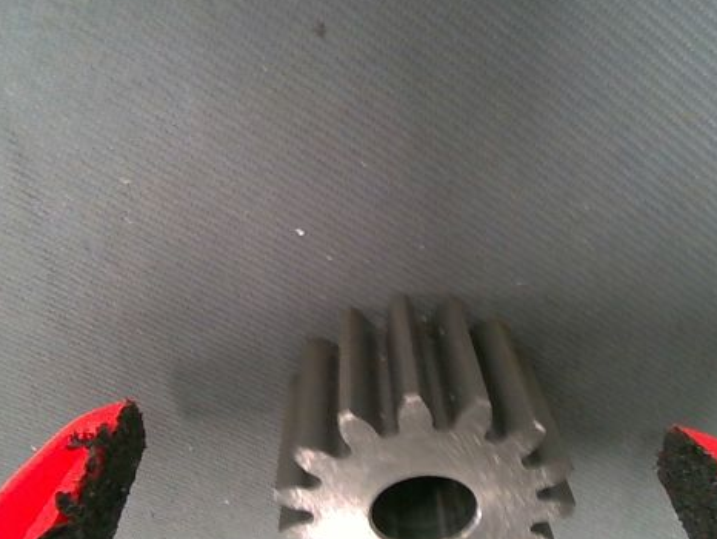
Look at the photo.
Checking the surface at (193, 521) against the surface at (300, 193), the one with less depth is the surface at (300, 193).
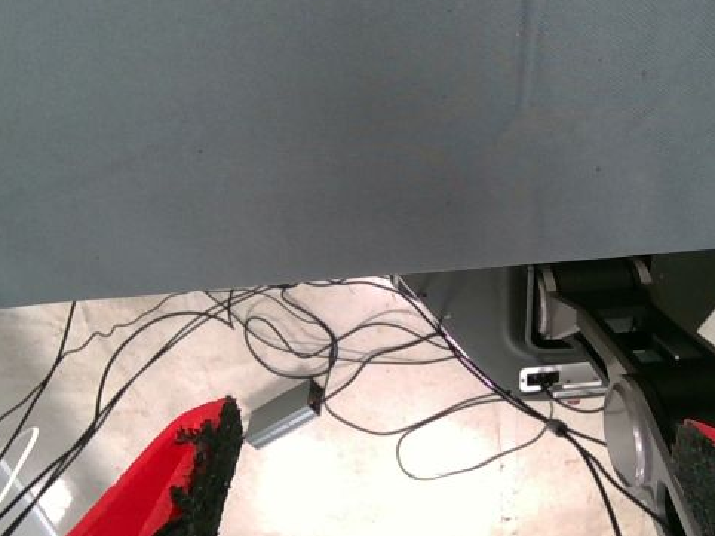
Checking the surface at (380, 532) against the surface at (533, 232), the one with less depth is the surface at (533, 232).
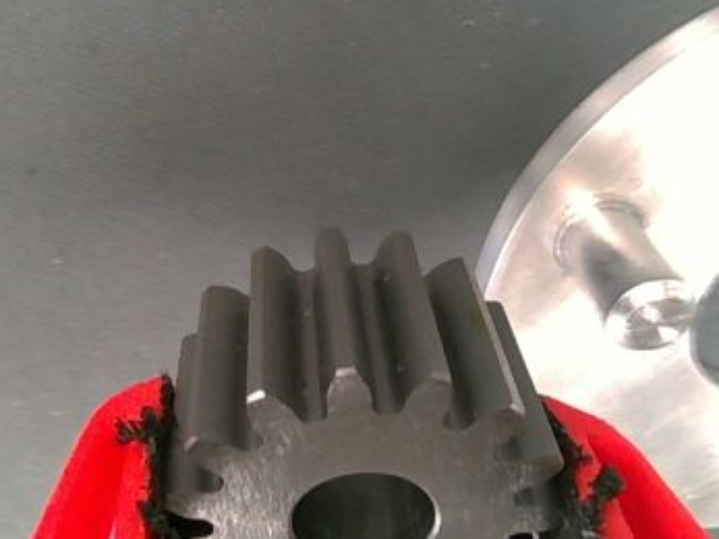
Checking the surface at (425, 432) against the surface at (280, 185), the one with less depth is the surface at (425, 432).
